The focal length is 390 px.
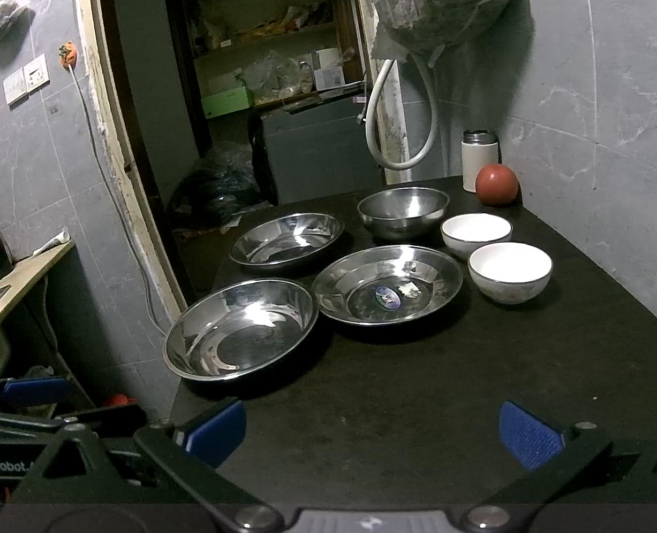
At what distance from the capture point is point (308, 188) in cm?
142.3

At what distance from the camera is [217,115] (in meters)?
2.033

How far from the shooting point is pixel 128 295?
1.143 m

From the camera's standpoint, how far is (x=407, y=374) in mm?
327

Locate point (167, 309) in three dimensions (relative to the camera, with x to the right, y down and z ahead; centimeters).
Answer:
(-51.1, 12.7, 118.3)

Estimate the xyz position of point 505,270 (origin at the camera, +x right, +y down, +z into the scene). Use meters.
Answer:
(0.189, 0.002, 0.398)

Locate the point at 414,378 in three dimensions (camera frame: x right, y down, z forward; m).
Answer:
(0.072, 0.094, 0.320)

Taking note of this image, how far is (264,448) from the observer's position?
28.5 centimetres

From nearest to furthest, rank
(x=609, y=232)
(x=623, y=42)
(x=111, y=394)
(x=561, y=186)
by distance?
1. (x=623, y=42)
2. (x=609, y=232)
3. (x=561, y=186)
4. (x=111, y=394)

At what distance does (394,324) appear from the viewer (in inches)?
13.83

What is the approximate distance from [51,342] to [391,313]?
118.4 cm

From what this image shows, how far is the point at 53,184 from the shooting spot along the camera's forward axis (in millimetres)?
965

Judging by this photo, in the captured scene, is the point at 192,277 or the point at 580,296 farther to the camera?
the point at 192,277

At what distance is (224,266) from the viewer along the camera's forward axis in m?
0.599

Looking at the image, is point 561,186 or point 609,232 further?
point 561,186

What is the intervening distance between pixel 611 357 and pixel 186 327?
0.435m

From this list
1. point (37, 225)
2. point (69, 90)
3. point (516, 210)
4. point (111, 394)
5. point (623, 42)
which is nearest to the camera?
point (623, 42)

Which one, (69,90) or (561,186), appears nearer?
(561,186)

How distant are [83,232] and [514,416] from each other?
1.239m

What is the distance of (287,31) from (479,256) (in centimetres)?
201.3

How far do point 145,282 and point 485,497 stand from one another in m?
1.140

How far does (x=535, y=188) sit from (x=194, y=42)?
208.7 centimetres

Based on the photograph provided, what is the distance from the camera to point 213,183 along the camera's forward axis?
1937mm
